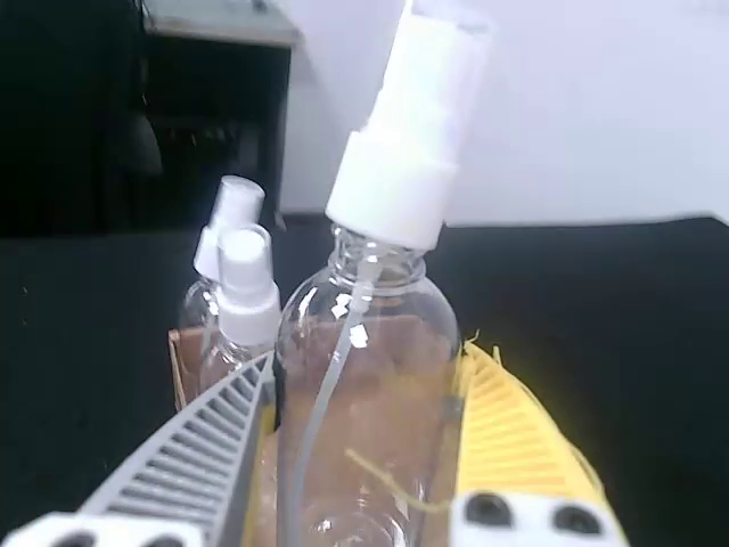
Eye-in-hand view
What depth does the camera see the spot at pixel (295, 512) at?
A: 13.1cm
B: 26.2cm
A
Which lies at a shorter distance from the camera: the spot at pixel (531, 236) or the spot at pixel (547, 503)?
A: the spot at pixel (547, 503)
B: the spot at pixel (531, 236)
A
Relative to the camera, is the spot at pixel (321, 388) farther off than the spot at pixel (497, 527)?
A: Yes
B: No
A
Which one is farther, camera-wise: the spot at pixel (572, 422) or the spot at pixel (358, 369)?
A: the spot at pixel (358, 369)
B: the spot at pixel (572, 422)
B
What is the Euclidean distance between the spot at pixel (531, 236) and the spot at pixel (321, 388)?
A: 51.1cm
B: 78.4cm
A
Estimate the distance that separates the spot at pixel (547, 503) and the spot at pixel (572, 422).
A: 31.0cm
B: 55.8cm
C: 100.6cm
A
